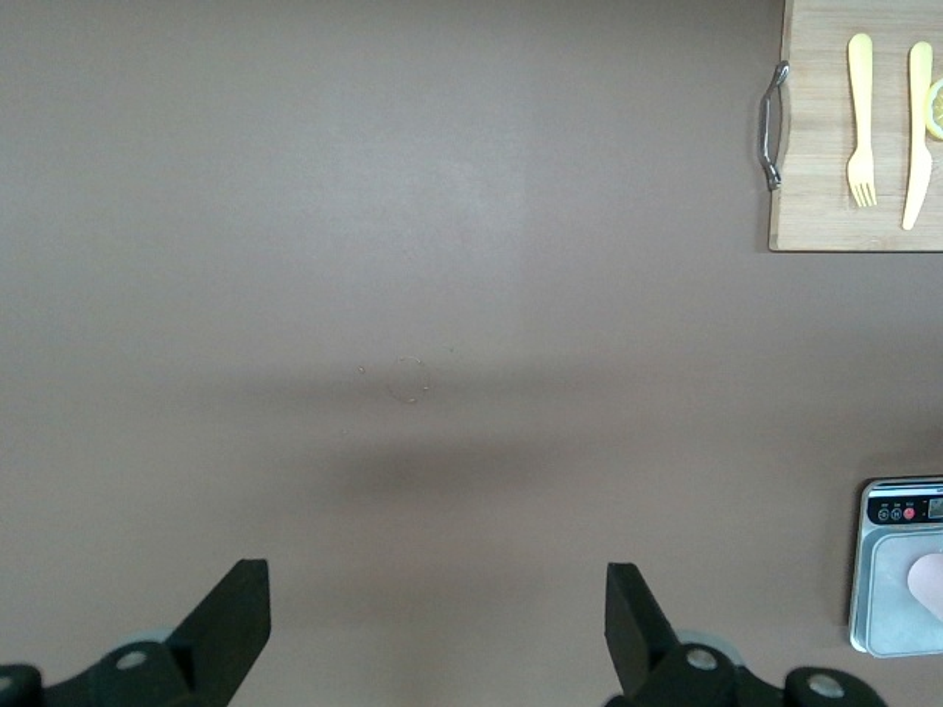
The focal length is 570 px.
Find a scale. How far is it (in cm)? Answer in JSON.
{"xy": [884, 604], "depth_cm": 61.6}
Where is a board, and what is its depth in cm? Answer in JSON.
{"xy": [818, 133], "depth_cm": 55.5}
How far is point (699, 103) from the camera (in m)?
0.548
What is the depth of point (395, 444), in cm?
57.7
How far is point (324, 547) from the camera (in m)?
0.587
